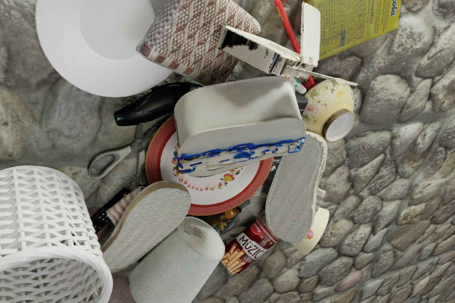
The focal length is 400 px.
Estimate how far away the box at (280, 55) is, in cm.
53.5
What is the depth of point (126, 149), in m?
0.654
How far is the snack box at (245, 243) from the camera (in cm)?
90.1
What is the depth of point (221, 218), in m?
0.772
